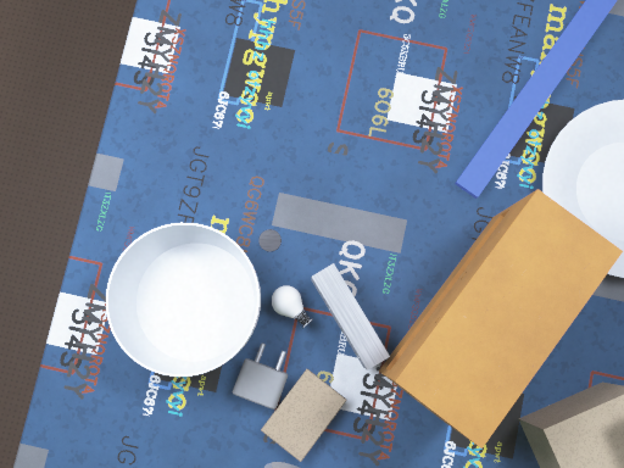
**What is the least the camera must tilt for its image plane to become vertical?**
82 deg

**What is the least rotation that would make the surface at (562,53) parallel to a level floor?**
0 deg

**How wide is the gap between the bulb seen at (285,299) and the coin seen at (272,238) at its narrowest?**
3.4 cm

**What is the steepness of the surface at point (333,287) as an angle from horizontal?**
0 deg

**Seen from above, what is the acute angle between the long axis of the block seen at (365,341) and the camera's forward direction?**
30 deg

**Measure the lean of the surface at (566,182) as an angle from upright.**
64 deg

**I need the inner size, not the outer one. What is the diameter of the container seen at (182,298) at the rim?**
11.8 cm

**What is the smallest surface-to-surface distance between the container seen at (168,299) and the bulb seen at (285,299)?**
1.1 cm

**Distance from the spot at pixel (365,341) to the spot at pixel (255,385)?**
10.1 cm

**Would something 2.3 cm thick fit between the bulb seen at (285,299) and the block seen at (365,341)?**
no

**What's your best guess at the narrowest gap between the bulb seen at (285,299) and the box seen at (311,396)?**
3.4 cm

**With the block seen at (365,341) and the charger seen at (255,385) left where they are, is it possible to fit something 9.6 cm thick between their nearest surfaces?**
no

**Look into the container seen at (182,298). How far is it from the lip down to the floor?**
6.1 cm

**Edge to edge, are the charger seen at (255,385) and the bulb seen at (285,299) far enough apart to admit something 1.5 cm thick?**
yes

